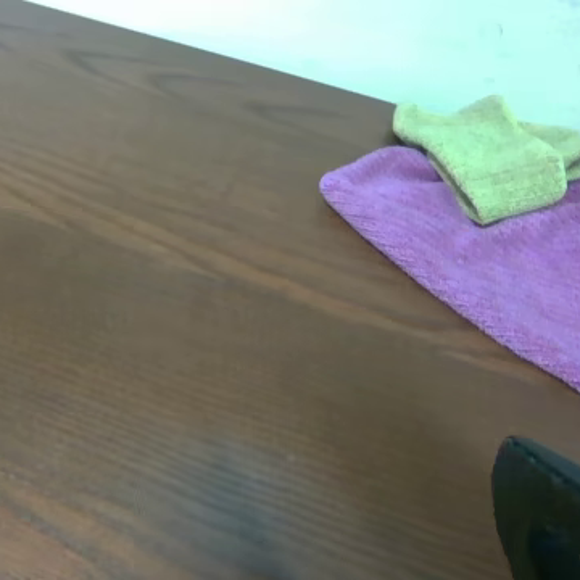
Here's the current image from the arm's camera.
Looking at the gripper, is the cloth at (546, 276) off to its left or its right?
right
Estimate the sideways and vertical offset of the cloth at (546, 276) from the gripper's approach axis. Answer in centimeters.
right: 22.6, down: 7.7
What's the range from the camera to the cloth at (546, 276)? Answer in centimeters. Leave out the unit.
37.5
